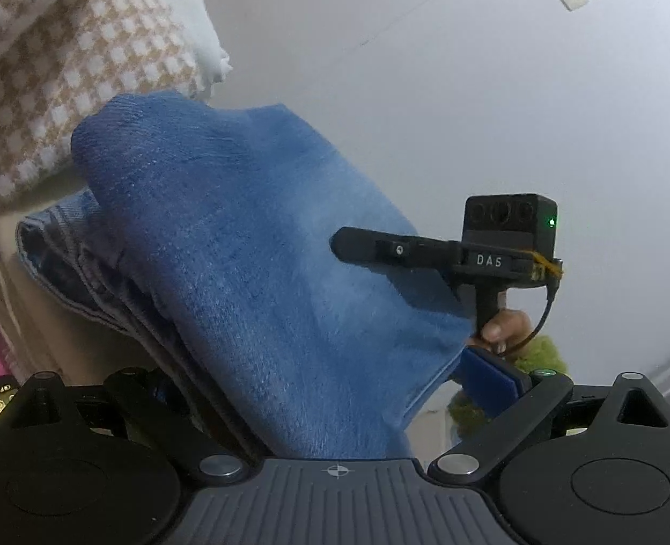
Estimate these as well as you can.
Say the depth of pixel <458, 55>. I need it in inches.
About 38.9 in.
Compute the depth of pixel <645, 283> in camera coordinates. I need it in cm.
About 104.5 cm.
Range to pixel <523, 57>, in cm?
About 94.3 cm.
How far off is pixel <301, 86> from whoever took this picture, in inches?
About 44.1 in.
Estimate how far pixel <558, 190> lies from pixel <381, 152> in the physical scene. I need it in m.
About 0.541 m.
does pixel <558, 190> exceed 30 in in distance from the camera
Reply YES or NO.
YES.
